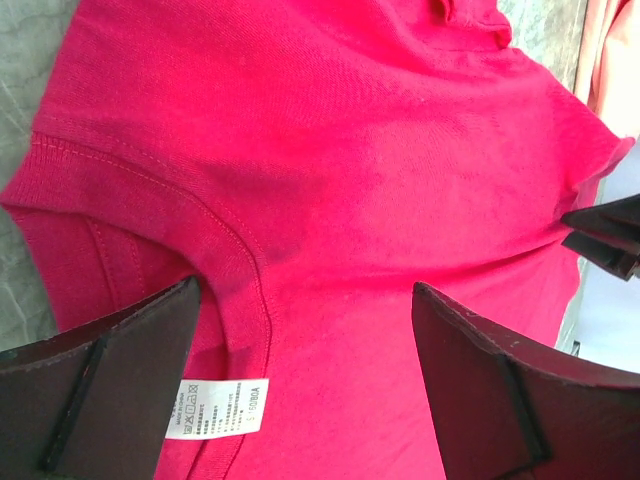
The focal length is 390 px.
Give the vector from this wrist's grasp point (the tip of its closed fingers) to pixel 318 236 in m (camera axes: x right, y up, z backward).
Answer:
(0.006, 0.021, -0.034)

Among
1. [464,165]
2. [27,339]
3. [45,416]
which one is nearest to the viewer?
[45,416]

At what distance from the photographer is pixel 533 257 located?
39.6 centimetres

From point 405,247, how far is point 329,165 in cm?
8.3

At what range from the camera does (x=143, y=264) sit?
0.136 meters

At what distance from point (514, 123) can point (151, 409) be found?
1.035 ft

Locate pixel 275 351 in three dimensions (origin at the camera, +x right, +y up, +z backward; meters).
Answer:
(-0.020, -0.051, -0.182)

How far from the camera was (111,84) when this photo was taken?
11.6 centimetres

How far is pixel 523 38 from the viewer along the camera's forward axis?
294mm

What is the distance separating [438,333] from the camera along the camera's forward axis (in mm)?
115

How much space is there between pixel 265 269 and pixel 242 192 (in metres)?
0.035

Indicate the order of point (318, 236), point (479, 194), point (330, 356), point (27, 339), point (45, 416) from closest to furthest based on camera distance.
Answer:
point (45, 416), point (27, 339), point (318, 236), point (330, 356), point (479, 194)

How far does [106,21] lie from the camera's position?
0.364ft

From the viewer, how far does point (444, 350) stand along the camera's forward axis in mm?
109

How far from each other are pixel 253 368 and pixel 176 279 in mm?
55

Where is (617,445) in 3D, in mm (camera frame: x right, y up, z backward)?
(39, -26, -50)

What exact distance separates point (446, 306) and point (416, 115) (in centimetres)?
13.7

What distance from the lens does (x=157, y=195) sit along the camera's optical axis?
0.131 m

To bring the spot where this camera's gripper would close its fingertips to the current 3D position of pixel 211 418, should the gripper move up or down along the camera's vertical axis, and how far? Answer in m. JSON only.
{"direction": "down", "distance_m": 0.053}

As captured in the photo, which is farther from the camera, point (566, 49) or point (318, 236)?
point (566, 49)

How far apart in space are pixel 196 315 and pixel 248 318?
0.084 feet

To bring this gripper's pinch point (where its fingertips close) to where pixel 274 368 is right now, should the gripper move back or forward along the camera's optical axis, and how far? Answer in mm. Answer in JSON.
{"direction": "forward", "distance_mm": 37}

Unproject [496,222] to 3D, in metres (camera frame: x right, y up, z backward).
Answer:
(0.150, 0.017, -0.329)

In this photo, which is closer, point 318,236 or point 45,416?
point 45,416

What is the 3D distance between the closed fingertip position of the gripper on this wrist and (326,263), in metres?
0.044

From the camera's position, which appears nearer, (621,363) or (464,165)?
(464,165)

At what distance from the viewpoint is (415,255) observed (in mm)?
245
